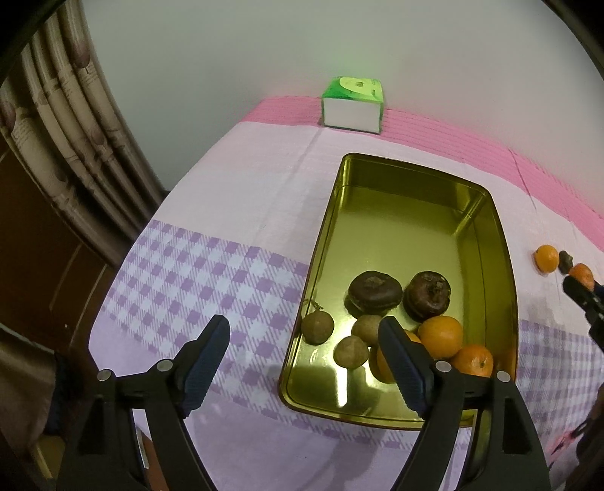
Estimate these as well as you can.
Q: I'm wondering how far the spot at x=430, y=88 is from the spot at x=335, y=212. Answer in cm. Leave out the unit.
A: 35.3
Q: The spot at x=430, y=88 vs the spot at x=335, y=212: how much deeper into the scene is the first in cm? Leave out the unit.
A: 7.0
Q: camera to the spot at x=279, y=307 distance pls
Answer in cm. Leave out the unit.
A: 19.3
Q: How much extra distance from the camera does the spot at x=354, y=413 have compared with the spot at x=182, y=379 in cm? Leave out the unit.
A: 8.2
Q: how far between the spot at x=426, y=87 and the spot at x=354, y=413
Answer in cm. Leave out the unit.
A: 51.0
